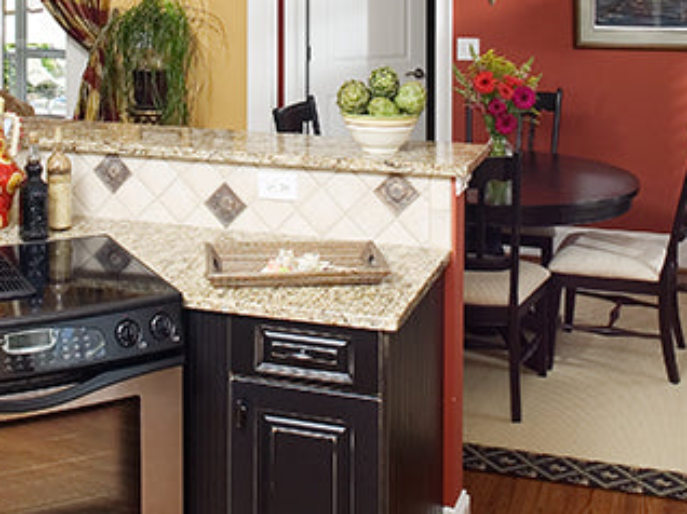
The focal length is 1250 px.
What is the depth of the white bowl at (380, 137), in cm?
327.0
